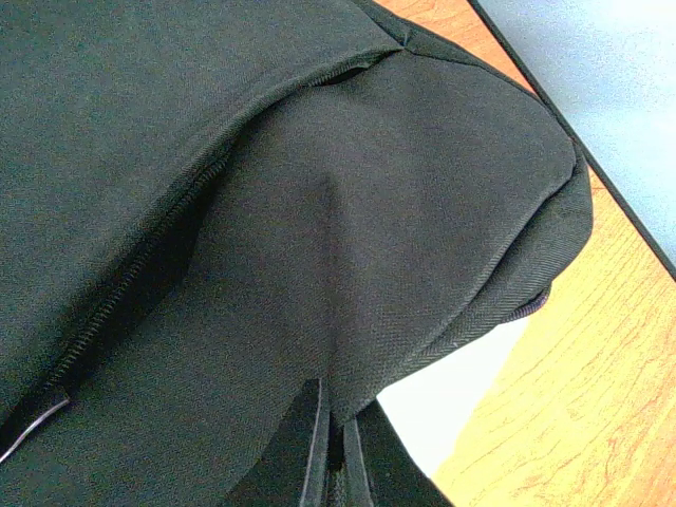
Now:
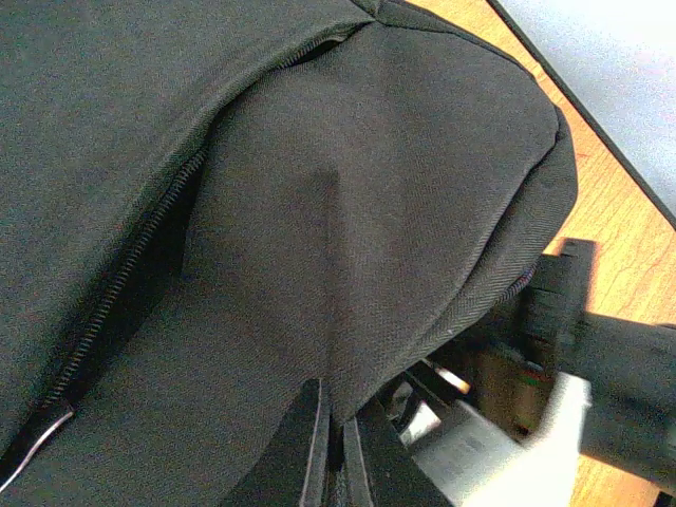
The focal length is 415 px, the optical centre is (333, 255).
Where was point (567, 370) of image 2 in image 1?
out of view
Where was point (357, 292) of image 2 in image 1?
moved
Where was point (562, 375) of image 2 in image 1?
out of view
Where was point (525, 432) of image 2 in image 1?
out of view
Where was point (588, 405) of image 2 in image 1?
out of view
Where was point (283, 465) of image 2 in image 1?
on the gripper
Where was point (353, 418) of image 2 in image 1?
on the gripper
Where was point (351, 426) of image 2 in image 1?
on the gripper
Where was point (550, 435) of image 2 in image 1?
out of view
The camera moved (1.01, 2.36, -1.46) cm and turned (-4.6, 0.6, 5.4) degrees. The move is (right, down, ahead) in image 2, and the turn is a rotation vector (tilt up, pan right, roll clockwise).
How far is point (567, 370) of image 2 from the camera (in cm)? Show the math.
Same point in image 1: out of view, so can't triangulate
Depth ≈ 14.4 cm
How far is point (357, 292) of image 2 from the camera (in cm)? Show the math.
Same point in image 1: it moved, so can't triangulate
Depth ≈ 10.9 cm
